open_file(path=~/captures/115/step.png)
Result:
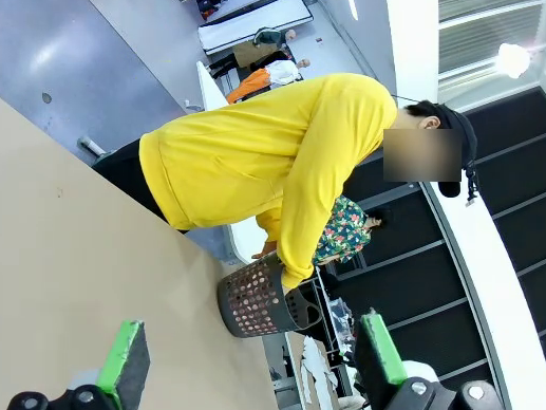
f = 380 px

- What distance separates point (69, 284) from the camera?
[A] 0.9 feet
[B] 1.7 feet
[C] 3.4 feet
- [B] 1.7 feet
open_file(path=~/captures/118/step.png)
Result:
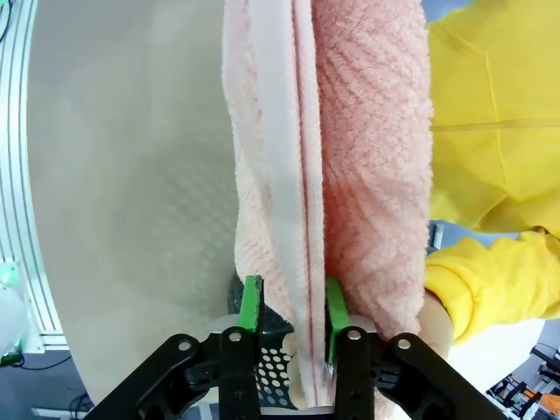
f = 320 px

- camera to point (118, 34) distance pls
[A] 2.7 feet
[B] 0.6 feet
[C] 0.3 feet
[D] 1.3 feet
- [D] 1.3 feet
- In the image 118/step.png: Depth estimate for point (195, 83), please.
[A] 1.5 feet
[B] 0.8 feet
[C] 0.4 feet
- [A] 1.5 feet
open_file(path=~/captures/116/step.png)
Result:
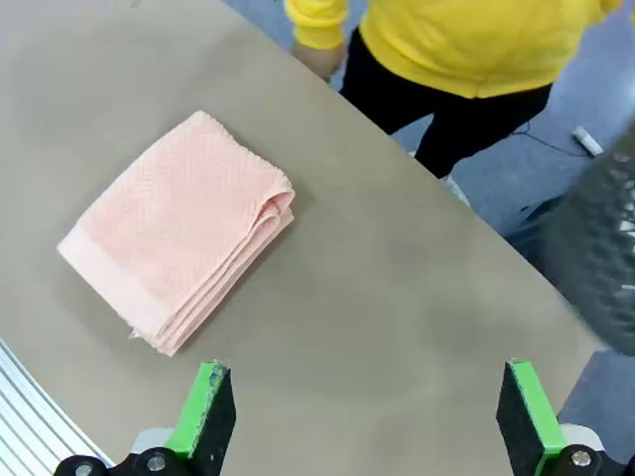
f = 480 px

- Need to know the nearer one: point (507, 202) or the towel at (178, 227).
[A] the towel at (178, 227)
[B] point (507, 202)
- [A] the towel at (178, 227)
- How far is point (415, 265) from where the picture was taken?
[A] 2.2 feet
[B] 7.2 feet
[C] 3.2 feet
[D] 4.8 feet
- [A] 2.2 feet
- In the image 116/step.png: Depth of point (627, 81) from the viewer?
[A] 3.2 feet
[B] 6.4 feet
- [B] 6.4 feet
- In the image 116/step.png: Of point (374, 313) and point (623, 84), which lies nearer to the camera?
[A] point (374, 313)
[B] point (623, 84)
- [A] point (374, 313)
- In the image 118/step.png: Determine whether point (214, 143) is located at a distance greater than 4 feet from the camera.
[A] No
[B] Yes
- [A] No
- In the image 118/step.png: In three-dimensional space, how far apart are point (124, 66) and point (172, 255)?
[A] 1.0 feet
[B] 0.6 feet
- [A] 1.0 feet
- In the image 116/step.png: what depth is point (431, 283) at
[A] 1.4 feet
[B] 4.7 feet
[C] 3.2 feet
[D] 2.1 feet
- [D] 2.1 feet
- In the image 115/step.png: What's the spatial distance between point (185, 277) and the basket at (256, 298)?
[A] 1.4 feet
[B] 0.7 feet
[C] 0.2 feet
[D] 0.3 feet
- [B] 0.7 feet
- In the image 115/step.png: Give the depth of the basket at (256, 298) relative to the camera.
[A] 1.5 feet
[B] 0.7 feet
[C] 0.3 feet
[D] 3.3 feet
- [D] 3.3 feet
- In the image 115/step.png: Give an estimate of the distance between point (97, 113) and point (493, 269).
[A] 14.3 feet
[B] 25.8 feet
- [A] 14.3 feet
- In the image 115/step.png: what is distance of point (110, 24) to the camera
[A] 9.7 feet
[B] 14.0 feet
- [A] 9.7 feet
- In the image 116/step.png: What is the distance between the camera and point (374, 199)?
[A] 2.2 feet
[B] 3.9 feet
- [A] 2.2 feet
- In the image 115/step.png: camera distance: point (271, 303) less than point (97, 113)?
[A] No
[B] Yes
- [B] Yes
